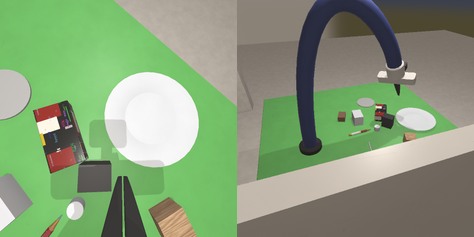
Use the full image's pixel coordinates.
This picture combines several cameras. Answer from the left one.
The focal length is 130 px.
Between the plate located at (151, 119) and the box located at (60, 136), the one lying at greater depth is the plate.
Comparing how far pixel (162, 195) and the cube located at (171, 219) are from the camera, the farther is pixel (162, 195).
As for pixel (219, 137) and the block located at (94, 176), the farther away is pixel (219, 137).
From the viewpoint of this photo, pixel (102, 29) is 30.6 cm away.
